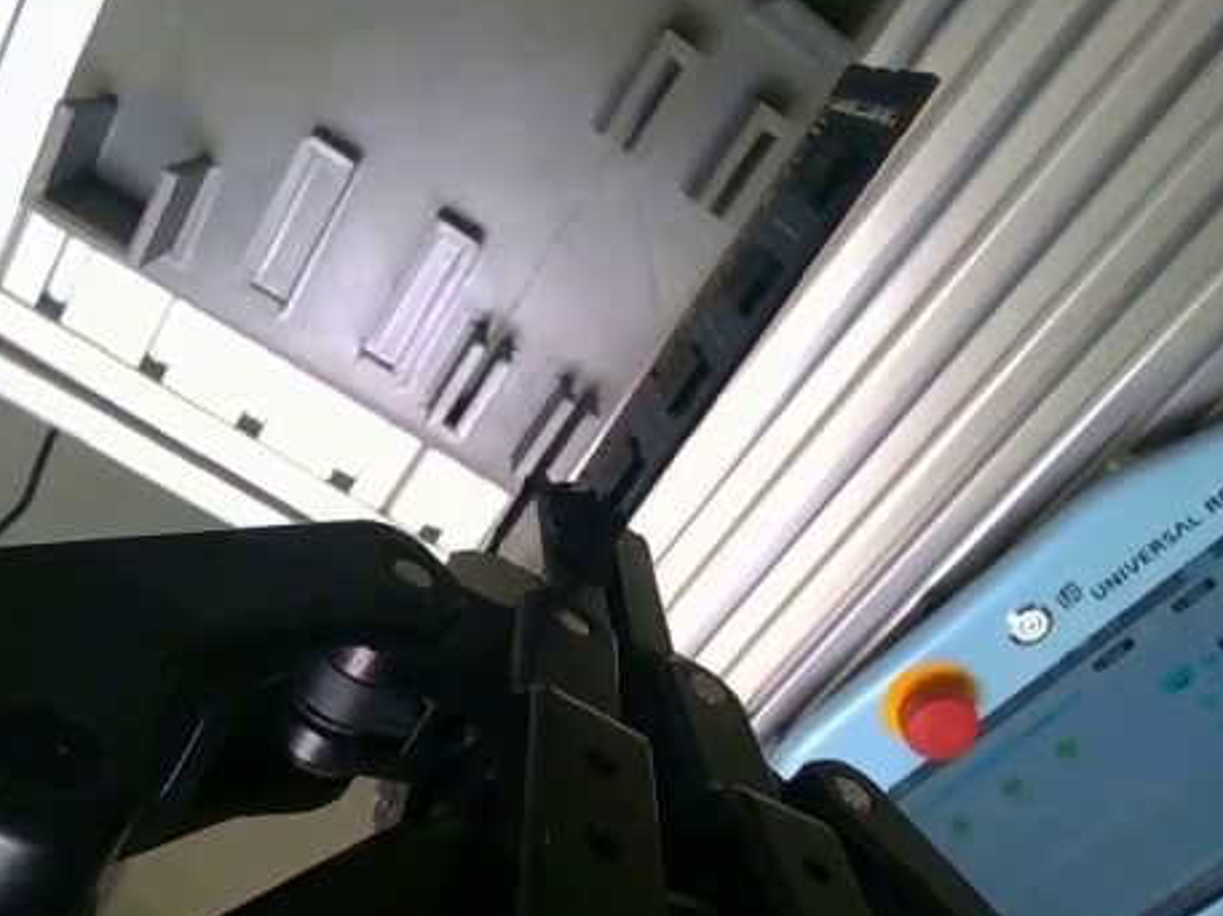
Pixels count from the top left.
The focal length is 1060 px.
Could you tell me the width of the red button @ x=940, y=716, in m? The physical width of the red button @ x=940, y=716 comes out to 0.029 meters.
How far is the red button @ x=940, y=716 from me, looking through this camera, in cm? Along the camera's viewing axis, the red button @ x=940, y=716 is 40.0 centimeters out.
